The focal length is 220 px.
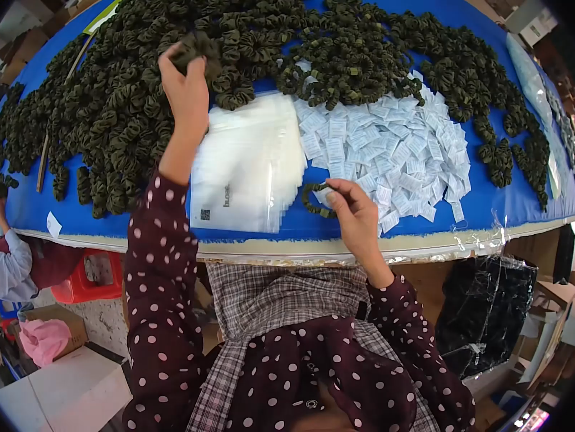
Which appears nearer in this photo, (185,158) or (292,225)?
(185,158)

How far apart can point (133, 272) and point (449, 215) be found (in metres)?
0.64

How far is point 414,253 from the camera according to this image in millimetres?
414

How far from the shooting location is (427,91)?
1.302 ft

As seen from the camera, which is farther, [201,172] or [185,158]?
[201,172]

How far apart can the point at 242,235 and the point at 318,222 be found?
148 millimetres

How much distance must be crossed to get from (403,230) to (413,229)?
2.6cm

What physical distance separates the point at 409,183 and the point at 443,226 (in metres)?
0.15

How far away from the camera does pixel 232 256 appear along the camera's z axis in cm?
42.4

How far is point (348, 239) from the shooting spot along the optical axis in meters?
0.33

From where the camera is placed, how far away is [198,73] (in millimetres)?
220

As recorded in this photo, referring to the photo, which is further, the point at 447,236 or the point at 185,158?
the point at 447,236

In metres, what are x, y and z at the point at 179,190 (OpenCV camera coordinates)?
(-0.146, -0.034, 0.271)

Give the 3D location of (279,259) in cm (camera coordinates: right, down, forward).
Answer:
(-1.5, 8.4, 42.1)

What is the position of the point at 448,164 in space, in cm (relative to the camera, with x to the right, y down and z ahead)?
(36.7, -11.3, 39.2)

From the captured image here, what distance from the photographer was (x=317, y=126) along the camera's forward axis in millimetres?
412

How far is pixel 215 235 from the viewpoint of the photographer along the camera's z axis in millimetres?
424

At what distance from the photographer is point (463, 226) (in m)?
0.42

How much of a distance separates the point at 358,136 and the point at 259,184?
0.708 ft

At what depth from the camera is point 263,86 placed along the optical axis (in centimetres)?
42.8

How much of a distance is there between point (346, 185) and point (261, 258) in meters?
0.21
